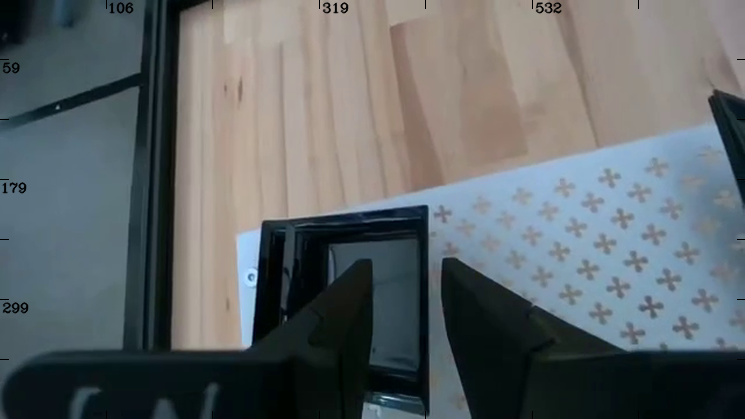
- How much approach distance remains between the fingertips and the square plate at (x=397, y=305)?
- 18 mm
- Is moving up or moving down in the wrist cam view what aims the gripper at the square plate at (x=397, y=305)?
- down
